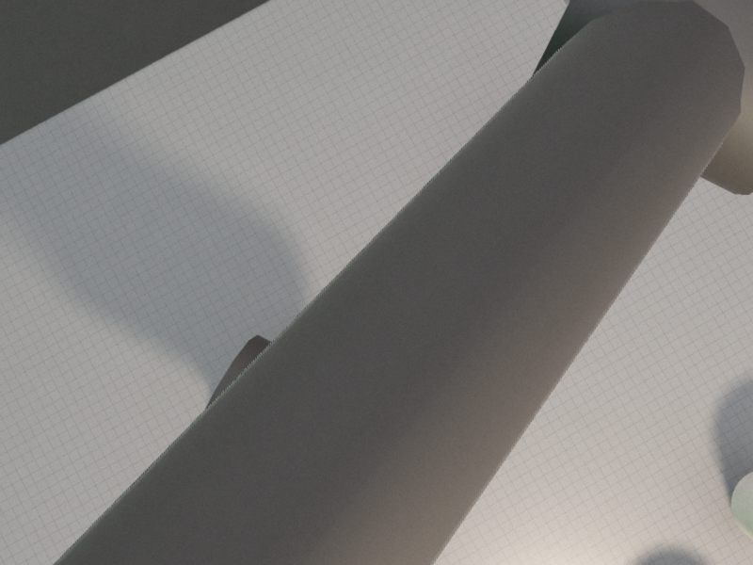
Who's farther from the camera here, the spot at pixel (614, 204) or the spot at pixel (712, 476)? the spot at pixel (712, 476)
How far does the spot at pixel (264, 466) lie from the point of view of this shot? Use centimeters. No need to be exact. Don't use digits. twenty-one centimetres
Estimate depth: the spot at pixel (590, 157). Use centimeters. No need to be exact. Don't use digits. twenty-eight centimetres
How far off is the spot at pixel (712, 476) from the spot at pixel (492, 357)? Use centimeters. No need to be exact. Don't use digits. fifty-four centimetres
Where along the depth axis is the spot at pixel (5, 539), counting from the camera? Use centimeters. No need to be exact. Don't use digits. seventy-one centimetres
Camera distance of the spot at pixel (417, 385)? Use centimeters. No need to be exact. Don't use digits. twenty-three centimetres
